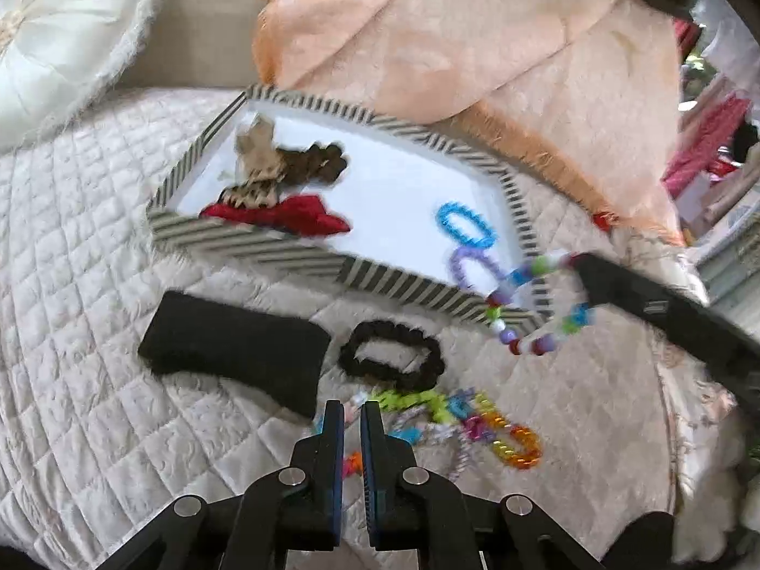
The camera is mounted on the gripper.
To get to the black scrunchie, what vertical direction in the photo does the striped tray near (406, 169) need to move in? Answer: down
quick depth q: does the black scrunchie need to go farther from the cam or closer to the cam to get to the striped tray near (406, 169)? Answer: farther
